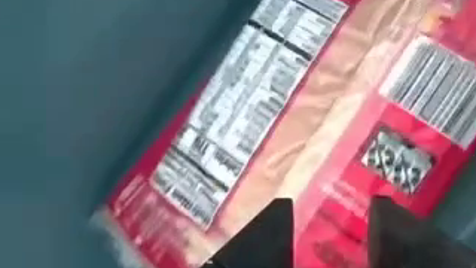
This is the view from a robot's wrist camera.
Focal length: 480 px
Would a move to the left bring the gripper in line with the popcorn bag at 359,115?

no

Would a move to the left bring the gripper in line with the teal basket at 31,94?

yes

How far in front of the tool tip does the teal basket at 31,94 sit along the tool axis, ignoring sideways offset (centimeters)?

8.0cm more.

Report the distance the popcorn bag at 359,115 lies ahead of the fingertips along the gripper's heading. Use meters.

I'd say 0.090m.

